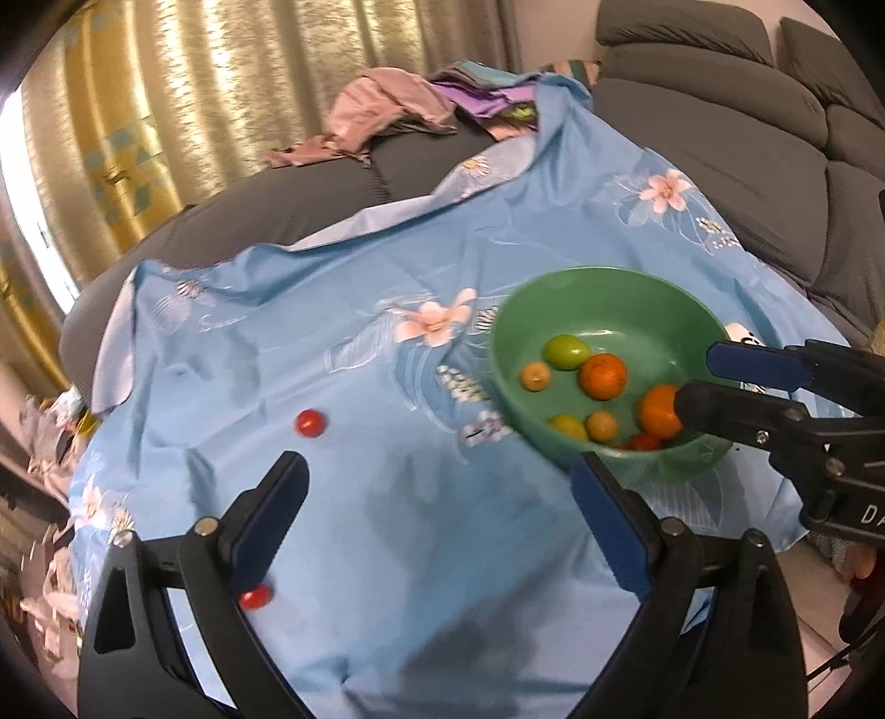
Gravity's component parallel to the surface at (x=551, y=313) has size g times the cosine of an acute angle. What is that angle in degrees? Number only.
21
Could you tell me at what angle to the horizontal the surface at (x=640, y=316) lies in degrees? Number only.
73
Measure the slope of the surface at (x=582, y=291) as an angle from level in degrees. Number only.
69
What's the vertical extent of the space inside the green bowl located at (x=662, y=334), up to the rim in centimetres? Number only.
7
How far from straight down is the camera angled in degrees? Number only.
45
